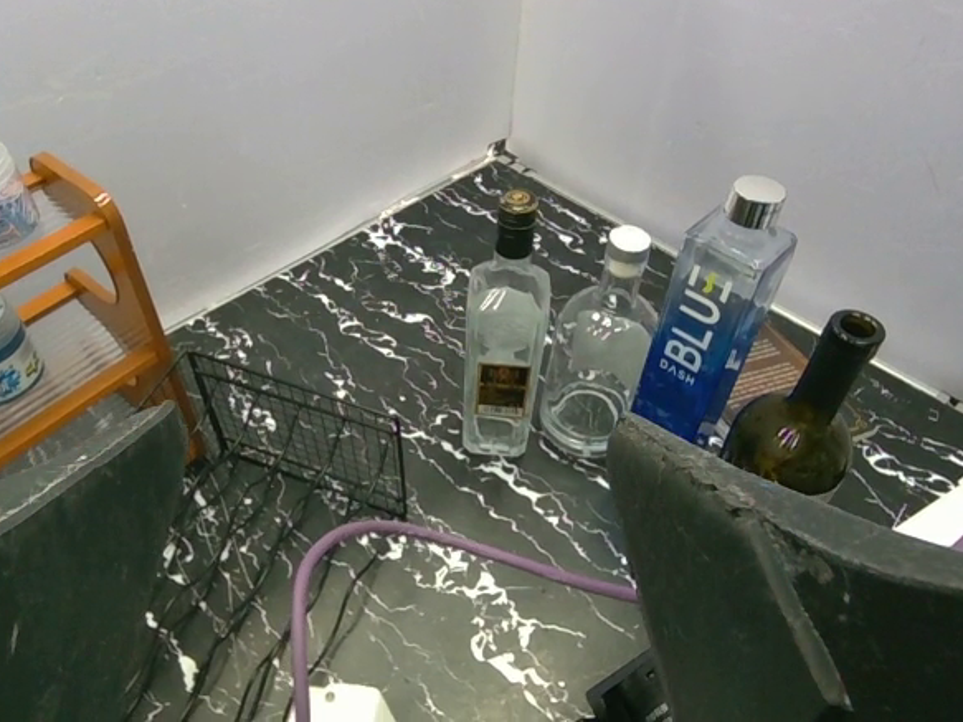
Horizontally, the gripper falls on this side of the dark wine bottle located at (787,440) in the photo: left
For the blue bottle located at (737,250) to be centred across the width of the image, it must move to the left.
